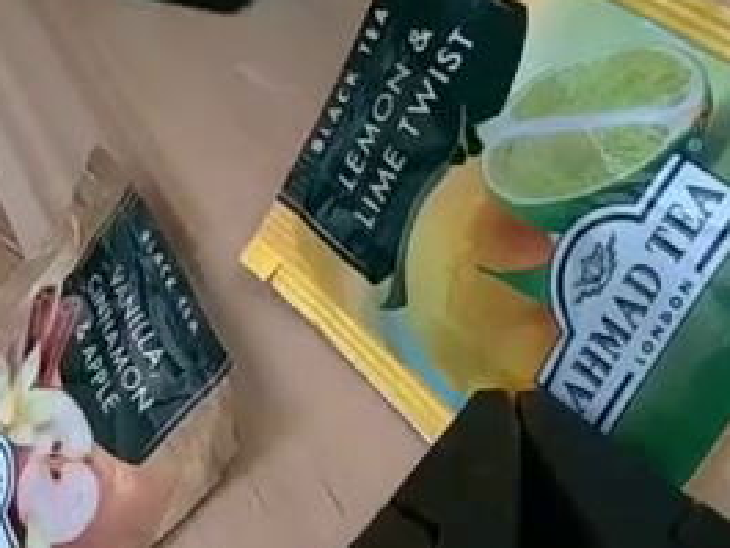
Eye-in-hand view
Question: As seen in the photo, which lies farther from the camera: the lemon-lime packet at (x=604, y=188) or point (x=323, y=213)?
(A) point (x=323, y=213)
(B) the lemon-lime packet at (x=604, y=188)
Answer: A

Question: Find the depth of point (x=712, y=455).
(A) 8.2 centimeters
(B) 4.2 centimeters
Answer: A

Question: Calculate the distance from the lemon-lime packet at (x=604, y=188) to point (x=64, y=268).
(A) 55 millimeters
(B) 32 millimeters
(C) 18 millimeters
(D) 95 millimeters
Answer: D

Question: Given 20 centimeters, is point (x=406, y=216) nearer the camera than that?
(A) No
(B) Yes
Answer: B

